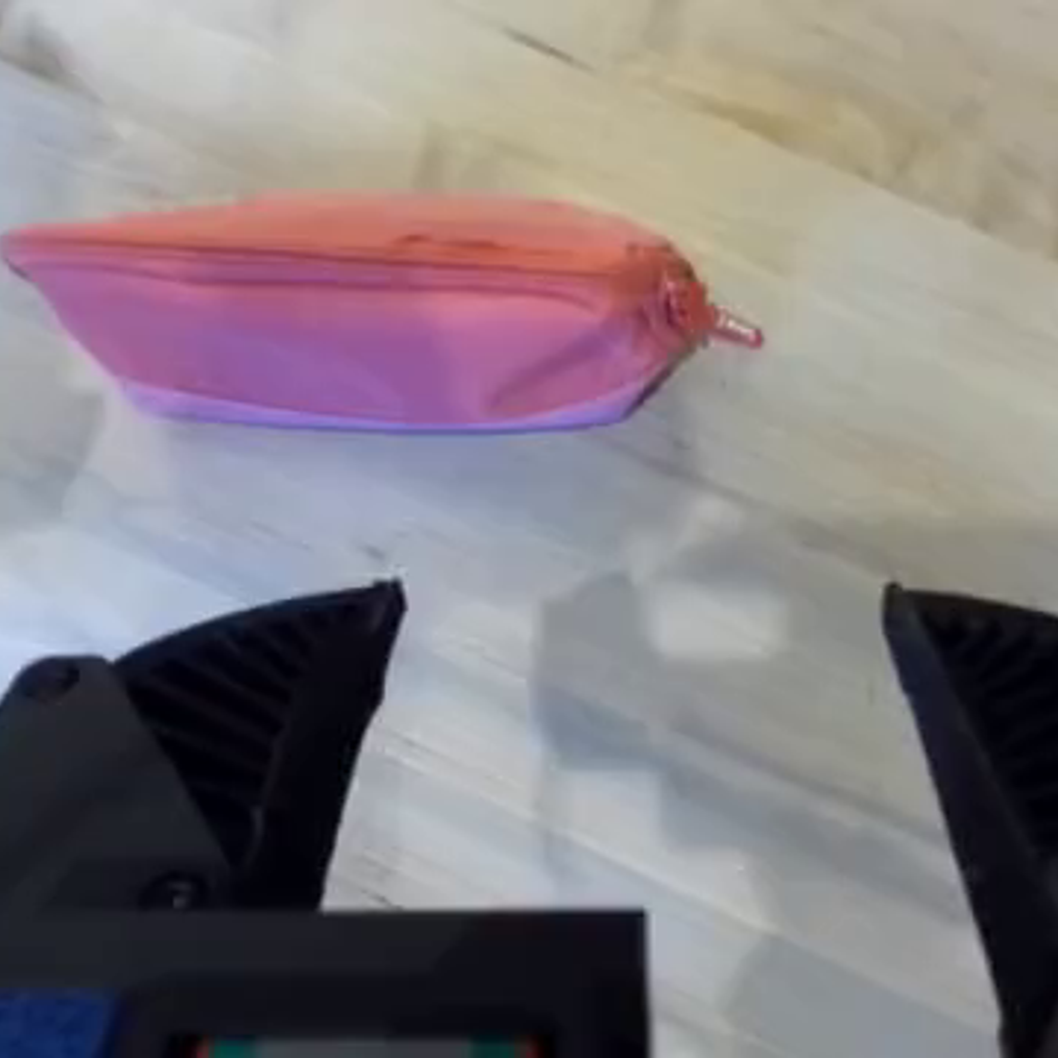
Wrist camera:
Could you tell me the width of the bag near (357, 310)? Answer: approx. 8.3 cm
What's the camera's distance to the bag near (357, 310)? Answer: approx. 34.4 cm
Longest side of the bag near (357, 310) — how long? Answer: approx. 23.6 cm
